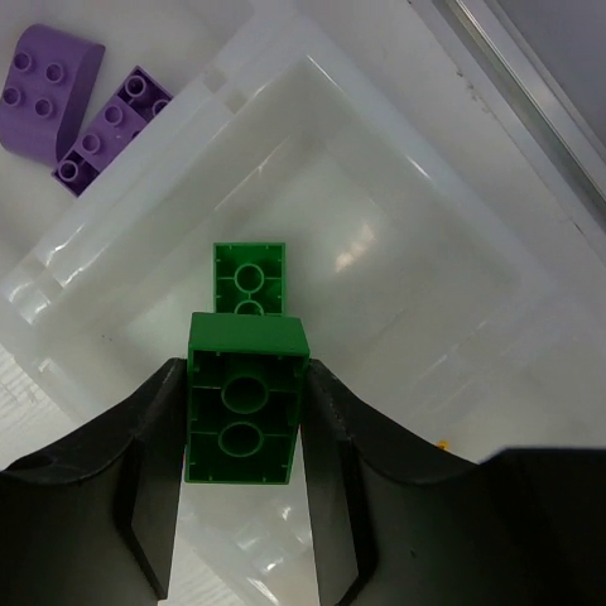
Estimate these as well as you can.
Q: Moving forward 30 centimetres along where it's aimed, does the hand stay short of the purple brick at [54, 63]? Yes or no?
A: no
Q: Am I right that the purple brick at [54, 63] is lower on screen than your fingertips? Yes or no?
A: no
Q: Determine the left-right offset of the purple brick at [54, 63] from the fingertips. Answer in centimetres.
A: left: 8.5
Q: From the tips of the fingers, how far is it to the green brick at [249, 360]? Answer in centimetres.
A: 1.1
